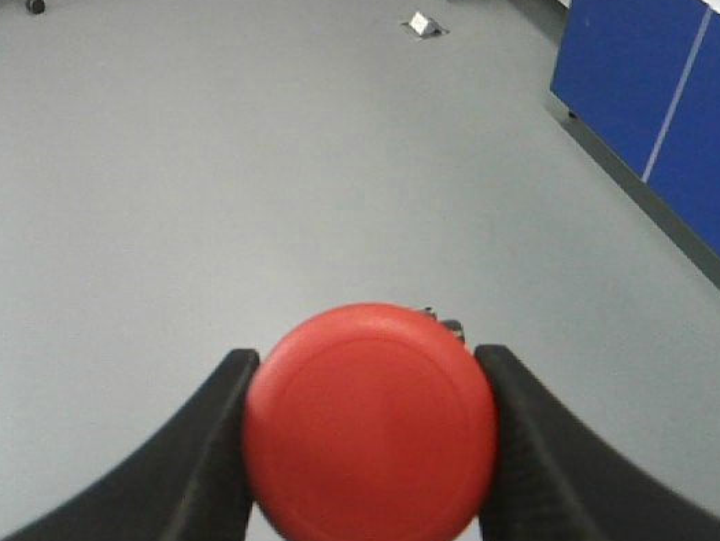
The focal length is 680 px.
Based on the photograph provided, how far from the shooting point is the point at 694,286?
1412 mm

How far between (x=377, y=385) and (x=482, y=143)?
1684 mm

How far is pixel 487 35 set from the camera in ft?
6.774

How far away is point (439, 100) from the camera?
1.845 metres

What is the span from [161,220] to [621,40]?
110.0 cm

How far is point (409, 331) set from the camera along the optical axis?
0.109 metres

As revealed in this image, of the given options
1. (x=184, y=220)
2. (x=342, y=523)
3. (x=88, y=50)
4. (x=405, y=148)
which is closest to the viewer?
(x=342, y=523)

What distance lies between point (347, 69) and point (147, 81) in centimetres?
57.4

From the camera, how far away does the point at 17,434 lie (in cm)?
135.9

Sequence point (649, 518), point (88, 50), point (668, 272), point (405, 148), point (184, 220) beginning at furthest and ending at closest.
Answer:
point (88, 50)
point (405, 148)
point (184, 220)
point (668, 272)
point (649, 518)

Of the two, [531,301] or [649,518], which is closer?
[649,518]

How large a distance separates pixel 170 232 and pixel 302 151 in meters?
0.397

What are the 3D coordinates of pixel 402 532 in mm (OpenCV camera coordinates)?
(6, 39, 105)

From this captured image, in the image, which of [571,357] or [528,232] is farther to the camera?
[528,232]

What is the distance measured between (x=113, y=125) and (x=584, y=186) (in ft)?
3.997

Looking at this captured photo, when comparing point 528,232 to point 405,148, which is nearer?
point 528,232

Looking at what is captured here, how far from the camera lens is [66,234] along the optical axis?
1.536 meters

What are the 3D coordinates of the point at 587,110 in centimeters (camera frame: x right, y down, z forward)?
(55.7, -39.1, 163.4)

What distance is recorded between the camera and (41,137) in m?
1.763

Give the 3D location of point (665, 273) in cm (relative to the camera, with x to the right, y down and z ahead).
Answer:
(64.7, 0.7, 143.5)

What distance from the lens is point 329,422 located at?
0.346 ft

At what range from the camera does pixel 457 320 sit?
137.1 centimetres

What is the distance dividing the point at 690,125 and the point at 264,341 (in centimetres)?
94.7
